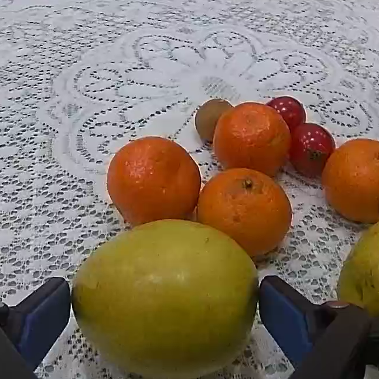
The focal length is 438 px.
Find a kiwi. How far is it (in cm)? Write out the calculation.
Position in the image: (212, 117)
Endpoints: (198, 135), (220, 98)
Span in the image = sqrt((220 - 198)^2 + (135 - 98)^2) = 43 px
Actual span ≈ 2.7 cm
Distance = focal length * actual span / span in the image = 438 * 2.7 / 43 = 27.5 cm
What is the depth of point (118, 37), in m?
0.391
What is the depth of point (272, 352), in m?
0.172
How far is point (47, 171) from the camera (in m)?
0.255
